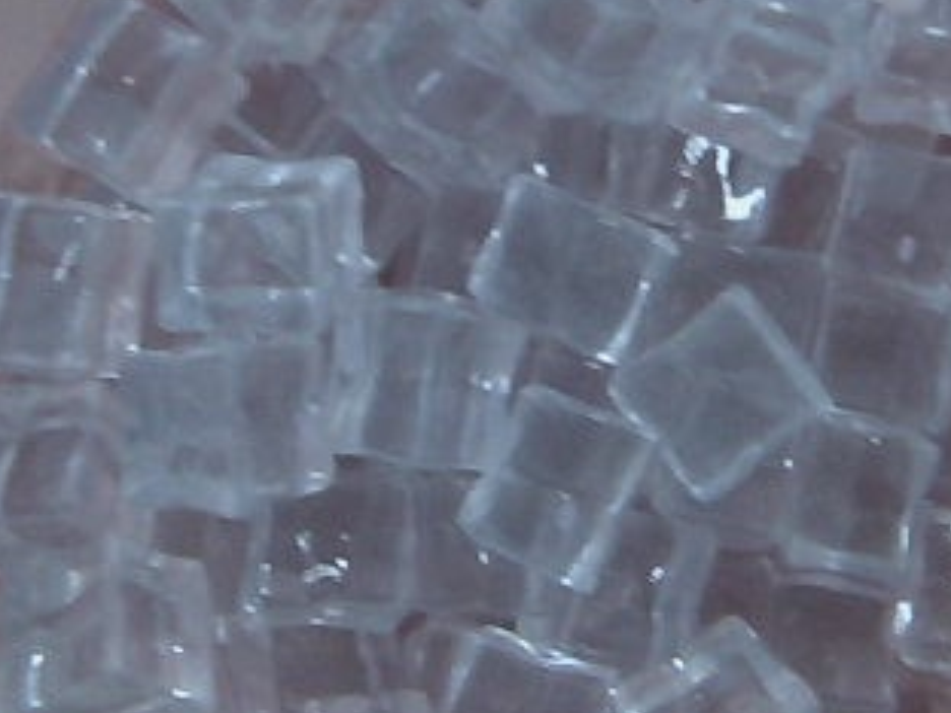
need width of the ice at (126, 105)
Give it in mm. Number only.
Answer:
23
